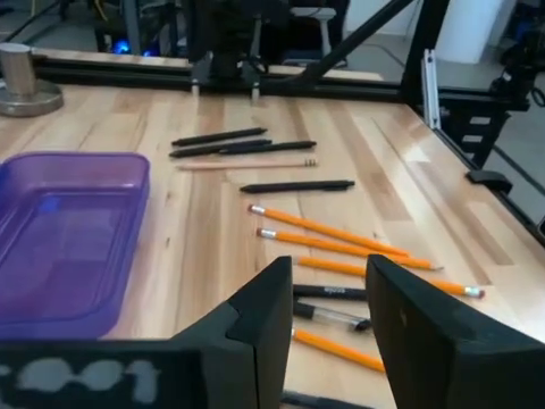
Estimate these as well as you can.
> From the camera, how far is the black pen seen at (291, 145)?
Approximately 528 mm.
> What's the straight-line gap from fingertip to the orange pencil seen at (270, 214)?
293 mm in a straight line.
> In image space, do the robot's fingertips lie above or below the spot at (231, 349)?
In the photo, the robot's fingertips are above the spot at (231, 349).
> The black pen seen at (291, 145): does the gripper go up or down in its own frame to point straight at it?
For pointing at the black pen seen at (291, 145), the required vertical shift in the gripper frame is down.
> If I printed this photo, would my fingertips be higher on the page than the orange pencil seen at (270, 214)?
No.
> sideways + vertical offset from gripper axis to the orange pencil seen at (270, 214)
Go 43 mm to the left and 87 mm down.
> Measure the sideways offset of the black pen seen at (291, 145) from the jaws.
25 mm to the left or so.
